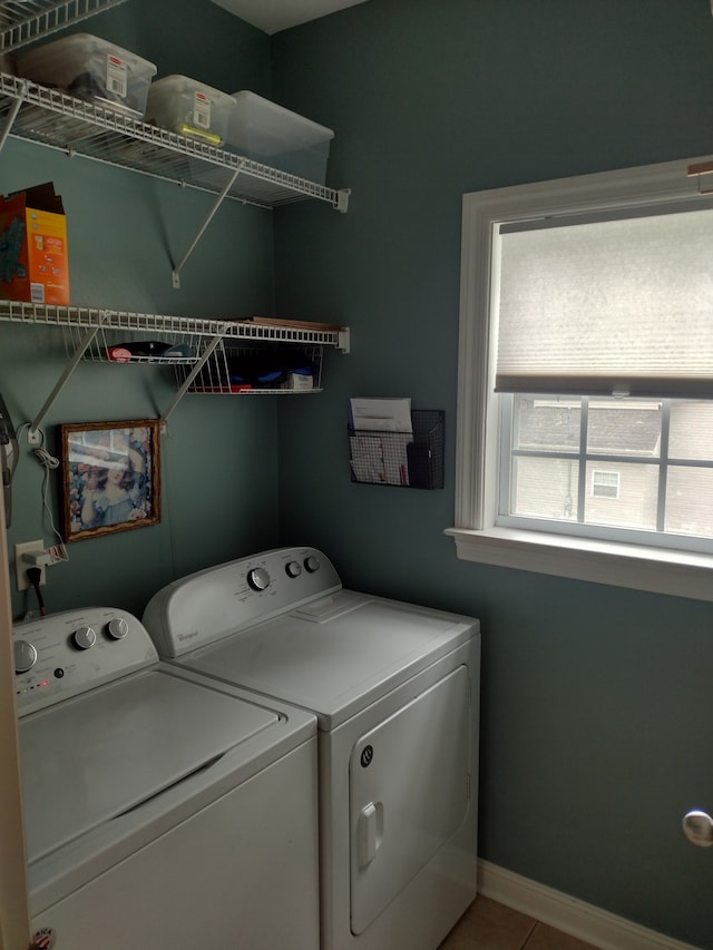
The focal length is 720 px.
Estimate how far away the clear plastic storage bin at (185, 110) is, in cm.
175.3
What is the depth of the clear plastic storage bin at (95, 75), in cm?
152.9
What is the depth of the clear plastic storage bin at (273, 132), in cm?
207.2
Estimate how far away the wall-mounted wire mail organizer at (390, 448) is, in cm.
222.9
